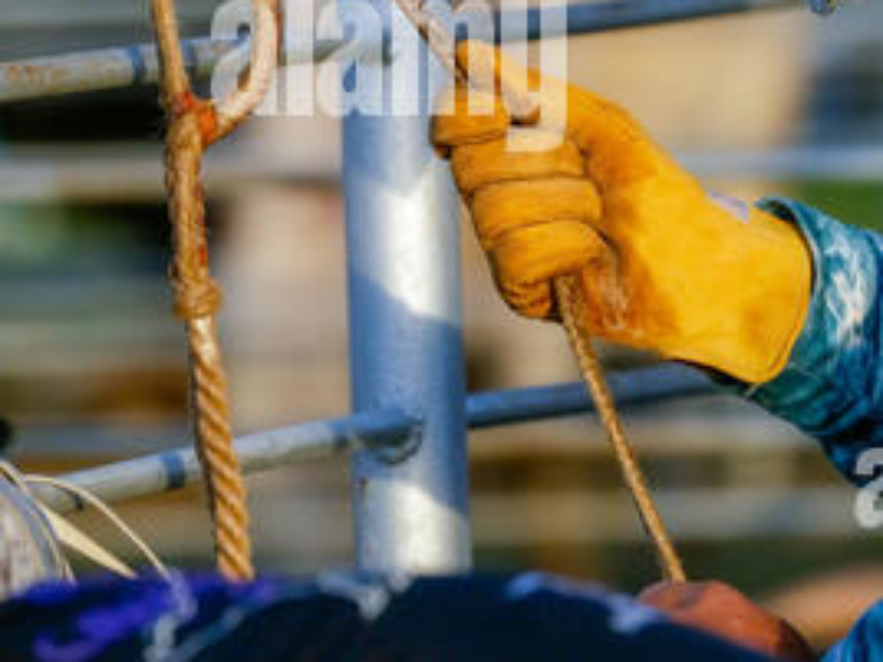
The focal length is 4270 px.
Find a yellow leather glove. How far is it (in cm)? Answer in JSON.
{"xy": [617, 225], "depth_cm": 190.6}
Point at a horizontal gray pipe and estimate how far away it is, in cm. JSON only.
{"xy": [360, 433], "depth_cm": 207.3}
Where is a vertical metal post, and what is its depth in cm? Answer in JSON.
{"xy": [393, 143], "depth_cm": 211.1}
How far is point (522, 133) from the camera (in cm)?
188.8
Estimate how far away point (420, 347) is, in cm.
211.3
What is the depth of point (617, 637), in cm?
140.6
